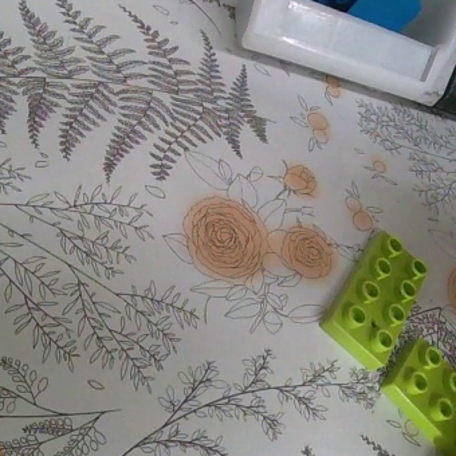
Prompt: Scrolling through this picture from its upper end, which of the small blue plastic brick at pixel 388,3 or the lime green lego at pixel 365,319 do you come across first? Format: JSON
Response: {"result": "the small blue plastic brick"}

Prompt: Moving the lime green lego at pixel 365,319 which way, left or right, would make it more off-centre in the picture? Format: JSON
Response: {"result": "right"}

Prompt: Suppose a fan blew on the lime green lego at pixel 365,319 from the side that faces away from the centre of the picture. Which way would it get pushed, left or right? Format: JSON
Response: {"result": "left"}

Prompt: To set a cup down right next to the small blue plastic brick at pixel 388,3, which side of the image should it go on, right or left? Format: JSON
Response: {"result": "right"}

